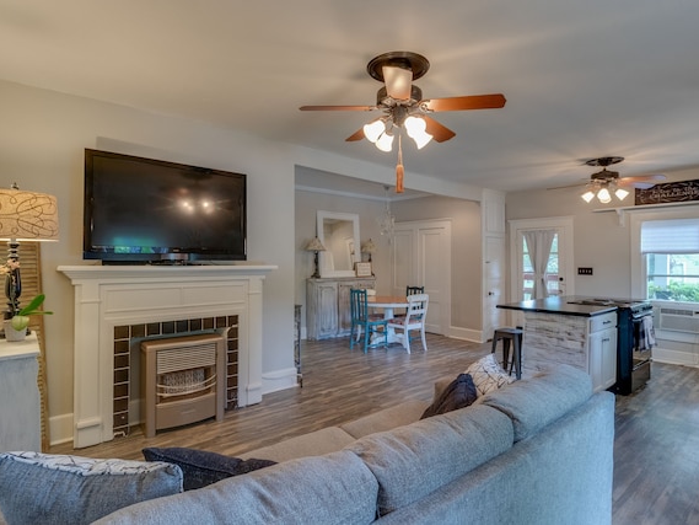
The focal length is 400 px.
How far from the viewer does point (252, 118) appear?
3.39 m

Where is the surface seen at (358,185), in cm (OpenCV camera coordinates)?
(14, -126, 646)

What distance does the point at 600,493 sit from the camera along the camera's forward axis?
179 centimetres

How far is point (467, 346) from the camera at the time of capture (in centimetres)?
635

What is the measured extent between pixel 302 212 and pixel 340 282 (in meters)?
1.37

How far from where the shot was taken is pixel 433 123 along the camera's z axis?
249 centimetres

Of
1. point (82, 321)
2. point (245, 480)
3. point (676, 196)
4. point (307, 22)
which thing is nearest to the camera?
point (245, 480)

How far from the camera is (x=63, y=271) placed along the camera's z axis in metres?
2.73

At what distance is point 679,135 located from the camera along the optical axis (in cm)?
384

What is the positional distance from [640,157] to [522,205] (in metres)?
2.28

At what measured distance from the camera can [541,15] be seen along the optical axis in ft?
6.40

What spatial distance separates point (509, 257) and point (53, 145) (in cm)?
652

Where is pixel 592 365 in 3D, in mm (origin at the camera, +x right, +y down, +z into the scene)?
(2250, 955, 3675)

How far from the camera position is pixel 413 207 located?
770cm

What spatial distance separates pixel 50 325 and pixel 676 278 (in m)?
7.04

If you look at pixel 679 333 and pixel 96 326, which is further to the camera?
pixel 679 333

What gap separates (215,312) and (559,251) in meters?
5.51

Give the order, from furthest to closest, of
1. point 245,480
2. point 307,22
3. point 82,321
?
point 82,321
point 307,22
point 245,480

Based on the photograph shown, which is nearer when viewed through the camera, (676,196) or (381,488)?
(381,488)

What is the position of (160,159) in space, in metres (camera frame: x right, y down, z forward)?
(-1.60, -0.87, 3.35)

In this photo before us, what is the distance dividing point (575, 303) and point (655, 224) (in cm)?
226

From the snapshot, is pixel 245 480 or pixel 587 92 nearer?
pixel 245 480

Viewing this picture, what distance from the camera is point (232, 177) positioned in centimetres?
361
